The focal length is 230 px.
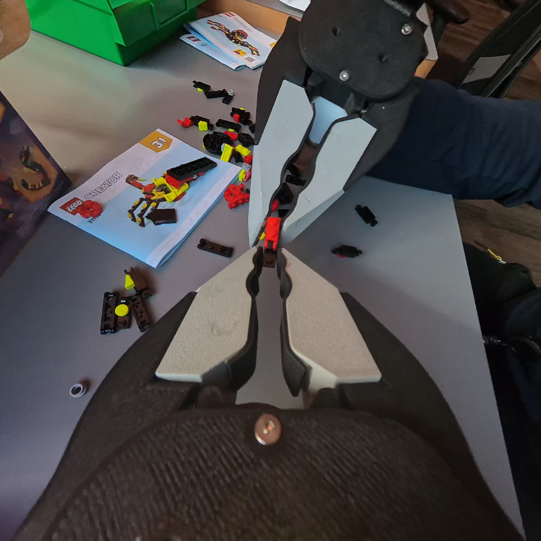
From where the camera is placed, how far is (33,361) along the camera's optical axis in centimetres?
14.1

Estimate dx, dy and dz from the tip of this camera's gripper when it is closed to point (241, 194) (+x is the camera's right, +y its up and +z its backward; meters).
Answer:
(-0.027, 0.058, -0.067)

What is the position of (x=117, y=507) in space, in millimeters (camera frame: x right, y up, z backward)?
(-27, -41, -40)

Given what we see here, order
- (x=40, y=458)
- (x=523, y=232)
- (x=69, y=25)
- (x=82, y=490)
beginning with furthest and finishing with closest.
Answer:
(x=523, y=232), (x=69, y=25), (x=40, y=458), (x=82, y=490)

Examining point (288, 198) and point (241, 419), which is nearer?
point (241, 419)

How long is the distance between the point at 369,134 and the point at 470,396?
20.7 centimetres

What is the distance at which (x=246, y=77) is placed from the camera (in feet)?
1.053

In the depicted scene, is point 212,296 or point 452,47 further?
point 452,47

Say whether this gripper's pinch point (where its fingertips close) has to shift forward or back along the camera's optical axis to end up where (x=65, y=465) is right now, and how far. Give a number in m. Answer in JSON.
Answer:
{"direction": "back", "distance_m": 0.105}

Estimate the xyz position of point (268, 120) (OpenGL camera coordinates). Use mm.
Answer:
(-1, 92, -138)

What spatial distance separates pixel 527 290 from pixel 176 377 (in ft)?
1.857

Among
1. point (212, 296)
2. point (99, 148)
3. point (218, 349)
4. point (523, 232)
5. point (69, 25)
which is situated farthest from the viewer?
point (523, 232)

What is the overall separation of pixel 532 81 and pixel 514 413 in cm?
412.2

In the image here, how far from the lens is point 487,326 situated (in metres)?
0.354

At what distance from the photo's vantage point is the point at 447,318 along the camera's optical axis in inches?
7.98

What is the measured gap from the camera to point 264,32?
0.391 m

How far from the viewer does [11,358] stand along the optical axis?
14.0 cm

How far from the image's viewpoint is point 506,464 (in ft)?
0.521

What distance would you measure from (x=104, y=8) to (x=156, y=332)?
35.6cm

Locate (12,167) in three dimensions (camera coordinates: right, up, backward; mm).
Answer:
(-171, 68, -150)

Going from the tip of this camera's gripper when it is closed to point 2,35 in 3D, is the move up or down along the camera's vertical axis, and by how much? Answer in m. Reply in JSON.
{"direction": "up", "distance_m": 0.160}

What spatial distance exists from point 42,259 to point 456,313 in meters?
0.344

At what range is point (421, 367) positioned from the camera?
0.066m

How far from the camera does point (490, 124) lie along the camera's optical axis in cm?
22.8

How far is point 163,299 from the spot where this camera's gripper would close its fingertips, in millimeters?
90

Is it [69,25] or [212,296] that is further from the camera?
[69,25]

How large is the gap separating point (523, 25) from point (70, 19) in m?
1.243
